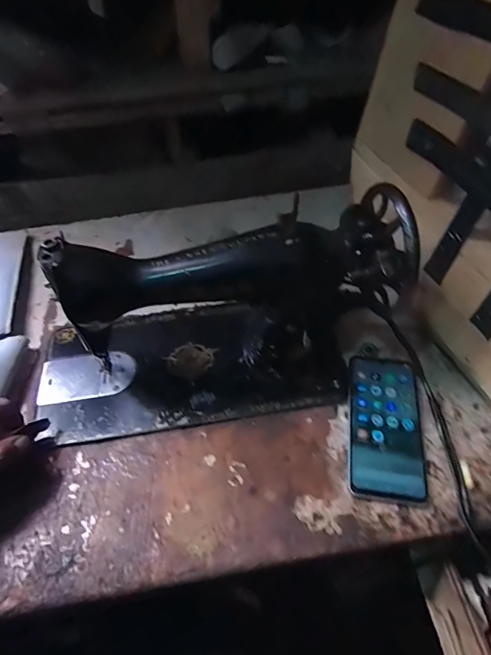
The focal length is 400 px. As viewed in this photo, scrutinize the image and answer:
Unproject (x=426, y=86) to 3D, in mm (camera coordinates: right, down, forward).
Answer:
(197, -262, 434)

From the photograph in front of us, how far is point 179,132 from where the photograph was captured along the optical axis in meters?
0.730

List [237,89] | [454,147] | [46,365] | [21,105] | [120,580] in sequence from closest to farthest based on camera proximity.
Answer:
[120,580] → [454,147] → [46,365] → [21,105] → [237,89]

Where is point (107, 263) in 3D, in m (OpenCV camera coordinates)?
(-0.130, -0.061, 0.378)

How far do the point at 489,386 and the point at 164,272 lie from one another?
367 mm

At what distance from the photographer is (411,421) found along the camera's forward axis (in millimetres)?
434

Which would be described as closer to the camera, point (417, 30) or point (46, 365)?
point (417, 30)

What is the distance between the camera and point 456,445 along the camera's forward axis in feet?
1.407

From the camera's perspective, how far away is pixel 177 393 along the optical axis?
481 millimetres

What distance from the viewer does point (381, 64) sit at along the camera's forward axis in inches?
19.32

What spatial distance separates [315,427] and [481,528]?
18.2cm

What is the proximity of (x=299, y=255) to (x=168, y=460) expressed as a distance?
0.254m

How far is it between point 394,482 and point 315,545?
0.100m

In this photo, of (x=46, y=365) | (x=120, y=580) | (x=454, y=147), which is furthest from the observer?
(x=46, y=365)

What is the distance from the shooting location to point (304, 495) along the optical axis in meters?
0.402

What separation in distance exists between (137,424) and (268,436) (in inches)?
5.89

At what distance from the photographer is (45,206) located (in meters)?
0.773

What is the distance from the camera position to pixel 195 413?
465 mm

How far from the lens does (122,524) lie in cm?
39.0

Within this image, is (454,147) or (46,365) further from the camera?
(46,365)

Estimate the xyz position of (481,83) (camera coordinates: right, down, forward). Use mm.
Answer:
(223, -230, 377)

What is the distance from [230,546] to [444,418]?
0.266 meters

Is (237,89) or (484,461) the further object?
(237,89)
